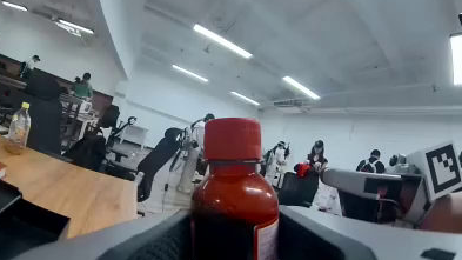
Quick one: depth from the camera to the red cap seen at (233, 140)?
About 95 millimetres.
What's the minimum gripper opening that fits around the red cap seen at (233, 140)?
Somewhere near 31 millimetres.
